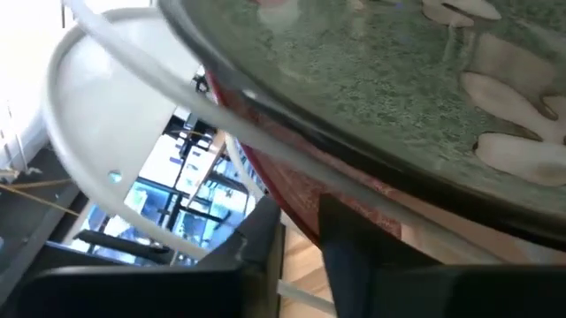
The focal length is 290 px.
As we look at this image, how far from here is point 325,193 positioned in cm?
10.2

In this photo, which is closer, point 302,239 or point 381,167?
point 381,167

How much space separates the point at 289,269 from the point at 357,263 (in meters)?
0.298

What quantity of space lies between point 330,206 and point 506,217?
0.159 ft

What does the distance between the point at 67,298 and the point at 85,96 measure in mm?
140

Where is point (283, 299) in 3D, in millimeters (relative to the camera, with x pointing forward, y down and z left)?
(327, 164, -2)

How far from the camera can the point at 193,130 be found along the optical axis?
12.354ft

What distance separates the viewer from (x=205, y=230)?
4.374 m

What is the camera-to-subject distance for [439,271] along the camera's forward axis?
1.48 inches

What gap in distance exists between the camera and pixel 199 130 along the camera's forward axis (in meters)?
3.762

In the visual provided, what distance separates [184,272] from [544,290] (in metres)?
0.044

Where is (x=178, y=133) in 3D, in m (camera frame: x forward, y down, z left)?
(3.832, -0.299, 1.381)

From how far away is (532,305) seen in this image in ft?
0.116

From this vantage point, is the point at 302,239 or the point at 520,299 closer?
the point at 520,299

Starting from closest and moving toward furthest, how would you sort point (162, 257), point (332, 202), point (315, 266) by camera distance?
point (332, 202), point (315, 266), point (162, 257)

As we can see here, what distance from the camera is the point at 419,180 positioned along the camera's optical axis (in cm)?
8.0

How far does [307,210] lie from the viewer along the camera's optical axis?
4.09 inches

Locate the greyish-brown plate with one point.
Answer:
[398, 80]
